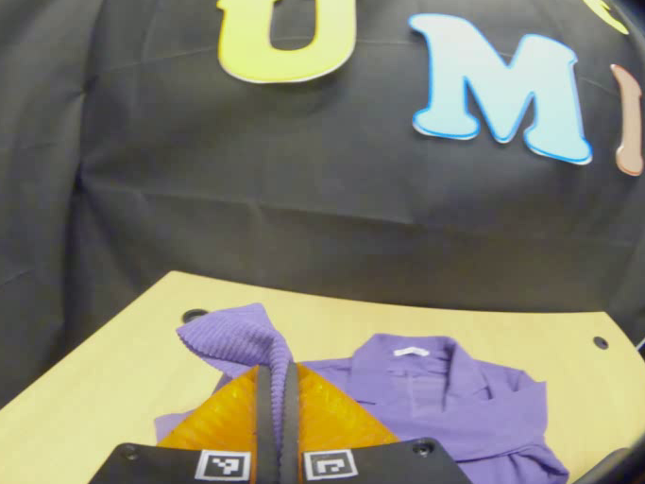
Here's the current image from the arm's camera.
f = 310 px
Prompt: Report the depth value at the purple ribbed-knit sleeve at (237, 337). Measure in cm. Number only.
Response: 16.8

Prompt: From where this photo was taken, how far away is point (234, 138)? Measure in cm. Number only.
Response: 59.5

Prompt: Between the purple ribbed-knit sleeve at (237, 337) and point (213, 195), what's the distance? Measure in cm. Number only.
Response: 54.7

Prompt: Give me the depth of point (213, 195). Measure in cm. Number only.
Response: 64.4

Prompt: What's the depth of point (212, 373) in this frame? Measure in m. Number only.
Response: 0.381

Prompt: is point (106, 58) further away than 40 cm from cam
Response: yes

